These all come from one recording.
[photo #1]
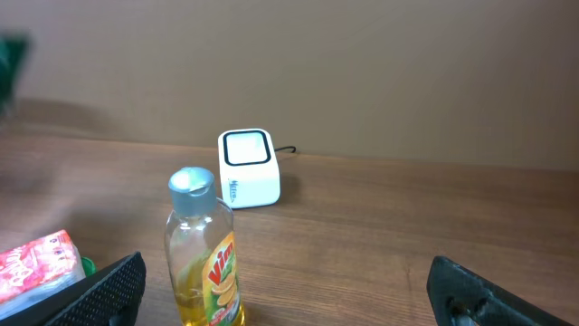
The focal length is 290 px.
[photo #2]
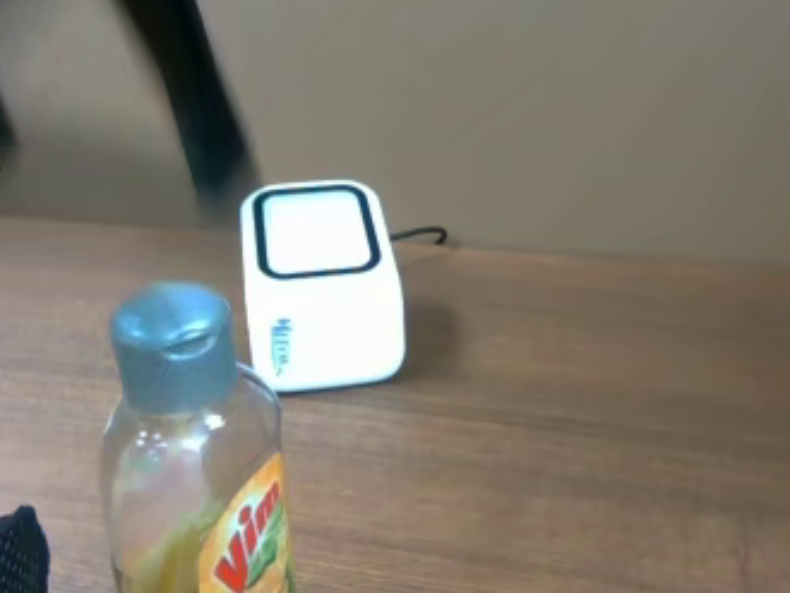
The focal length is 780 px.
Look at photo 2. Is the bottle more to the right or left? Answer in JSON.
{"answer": "left"}
